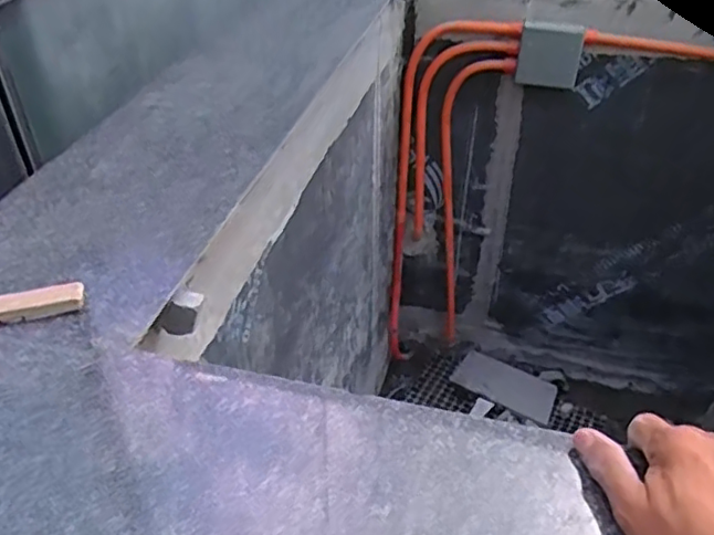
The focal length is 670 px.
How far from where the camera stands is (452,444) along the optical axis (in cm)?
42.6

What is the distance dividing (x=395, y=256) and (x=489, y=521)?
1415 millimetres

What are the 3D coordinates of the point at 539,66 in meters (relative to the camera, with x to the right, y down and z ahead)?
(0.391, -0.428, 1.436)

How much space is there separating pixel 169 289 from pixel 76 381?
10.4 centimetres

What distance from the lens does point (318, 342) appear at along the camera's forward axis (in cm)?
121.7

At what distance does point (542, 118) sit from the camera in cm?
152.5

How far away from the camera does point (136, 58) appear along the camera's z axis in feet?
3.741

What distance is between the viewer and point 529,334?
1949 millimetres

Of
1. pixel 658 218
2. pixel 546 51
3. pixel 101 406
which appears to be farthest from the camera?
pixel 658 218

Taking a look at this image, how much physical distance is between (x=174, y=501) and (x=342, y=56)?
29.50 inches

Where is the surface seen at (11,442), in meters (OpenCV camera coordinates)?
(-0.219, 0.111, 0.430)

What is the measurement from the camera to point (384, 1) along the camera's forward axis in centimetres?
119.6

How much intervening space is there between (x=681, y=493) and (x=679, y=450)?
26 millimetres

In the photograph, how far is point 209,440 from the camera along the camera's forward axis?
431mm

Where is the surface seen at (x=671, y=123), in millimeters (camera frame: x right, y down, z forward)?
(691, -317, 1479)

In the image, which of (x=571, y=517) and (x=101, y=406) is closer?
(x=571, y=517)

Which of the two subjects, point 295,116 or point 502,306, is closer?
point 295,116

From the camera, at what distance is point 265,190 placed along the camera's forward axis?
0.834 m

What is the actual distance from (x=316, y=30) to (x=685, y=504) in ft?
2.951

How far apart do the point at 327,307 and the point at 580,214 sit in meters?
0.750

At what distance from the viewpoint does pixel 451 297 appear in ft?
6.187

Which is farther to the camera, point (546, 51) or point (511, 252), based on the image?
point (511, 252)

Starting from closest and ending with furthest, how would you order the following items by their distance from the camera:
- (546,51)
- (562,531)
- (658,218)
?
(562,531), (546,51), (658,218)
